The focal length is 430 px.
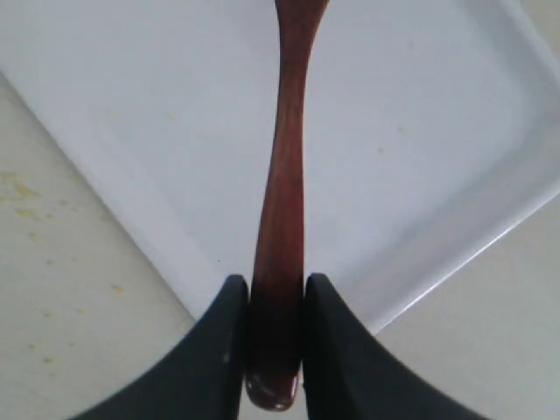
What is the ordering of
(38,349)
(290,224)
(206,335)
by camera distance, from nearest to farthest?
(206,335) → (290,224) → (38,349)

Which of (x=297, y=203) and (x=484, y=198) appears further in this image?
(x=484, y=198)

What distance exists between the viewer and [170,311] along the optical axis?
0.194 metres

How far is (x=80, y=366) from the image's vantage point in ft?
0.629

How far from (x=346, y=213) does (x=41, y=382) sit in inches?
6.07

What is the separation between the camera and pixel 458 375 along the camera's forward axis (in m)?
0.206

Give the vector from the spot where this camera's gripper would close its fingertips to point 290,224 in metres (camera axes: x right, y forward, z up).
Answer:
(0.004, -0.014, 0.024)

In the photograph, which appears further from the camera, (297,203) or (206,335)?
(297,203)

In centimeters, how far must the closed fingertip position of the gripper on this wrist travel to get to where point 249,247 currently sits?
7.6

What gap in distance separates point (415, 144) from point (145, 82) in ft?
0.410

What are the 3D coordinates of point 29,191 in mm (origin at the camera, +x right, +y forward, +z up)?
(-108, 189, 0)

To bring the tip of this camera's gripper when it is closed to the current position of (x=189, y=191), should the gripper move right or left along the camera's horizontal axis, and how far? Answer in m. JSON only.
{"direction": "left", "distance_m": 0.039}

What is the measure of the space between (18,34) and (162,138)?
7.3cm

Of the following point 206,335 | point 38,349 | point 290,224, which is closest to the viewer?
point 206,335

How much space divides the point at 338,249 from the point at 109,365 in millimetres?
114

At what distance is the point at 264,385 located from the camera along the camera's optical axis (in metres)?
0.100

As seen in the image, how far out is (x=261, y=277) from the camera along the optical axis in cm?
10.4

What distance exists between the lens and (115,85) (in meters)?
0.189

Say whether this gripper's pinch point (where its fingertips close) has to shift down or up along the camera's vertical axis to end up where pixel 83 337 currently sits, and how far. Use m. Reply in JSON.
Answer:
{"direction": "down", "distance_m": 0.032}

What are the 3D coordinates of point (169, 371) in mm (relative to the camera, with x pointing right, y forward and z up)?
(-18, 72, -30)

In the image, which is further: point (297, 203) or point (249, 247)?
point (249, 247)

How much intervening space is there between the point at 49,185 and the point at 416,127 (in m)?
0.166

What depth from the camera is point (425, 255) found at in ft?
0.650

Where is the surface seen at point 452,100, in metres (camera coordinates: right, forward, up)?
(0.081, 0.202, 0.043)

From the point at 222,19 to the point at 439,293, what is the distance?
0.161 m

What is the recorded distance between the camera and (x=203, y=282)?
193 millimetres

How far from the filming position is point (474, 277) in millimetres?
206
